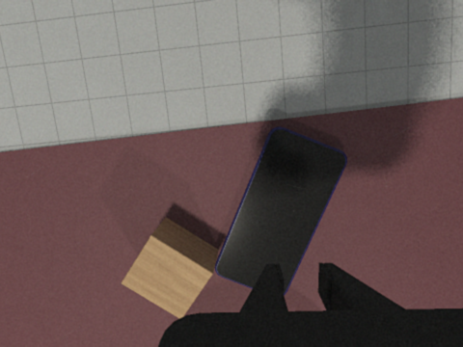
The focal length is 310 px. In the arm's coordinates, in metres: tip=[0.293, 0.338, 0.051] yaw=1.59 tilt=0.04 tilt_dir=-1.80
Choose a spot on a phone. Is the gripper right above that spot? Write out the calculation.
Phone: pixel (280, 207)
Where the gripper would land: (278, 211)
Error right in the picture: about 0.002 m
Error up in the picture: about 0.004 m
Picture right, in the arm's axes = (cos(yaw), sin(yaw)) = (cos(1.59), sin(1.59)) = (-0.019, 1.000)
Picture up, in the arm's axes = (-sin(yaw), cos(yaw)) = (-1.000, -0.019)
Move = error right * picture right + error up * picture up = 0.002 * (-0.019, 1.000) + 0.004 * (-1.000, -0.019) = (-0.004, 0.002) m
Goal = tip + move = (0.293, 0.338) + (-0.004, 0.002) = (0.289, 0.340) m
Distance to move = sqrt((-0.004)^2 + 0.002^2) = 0.004 m
Lined up (within 0.02 m)? 0.004 < 0.02, so yes
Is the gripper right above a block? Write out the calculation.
Block: pixel (172, 268)
Where the gripper would land: (278, 211)
Error right in the picture: about -0.084 m
Error up in the picture: about -0.033 m
Picture right, in the arm's axes = (cos(yaw), sin(yaw)) = (cos(1.59), sin(1.59)) = (-0.019, 1.000)
Picture up, in the arm's axes = (-sin(yaw), cos(yaw)) = (-1.000, -0.019)
Move = error right * picture right + error up * picture up = -0.084 * (-0.019, 1.000) + (-0.033) * (-1.000, -0.019) = (0.035, -0.083) m
Goal = tip + move = (0.293, 0.338) + (0.035, -0.083) = (0.328, 0.255) m
Distance to move = sqrt(0.035^2 + (-0.083)^2) = 0.090 m
Lined up (within 0.02 m)? 0.090 >= 0.02, so no
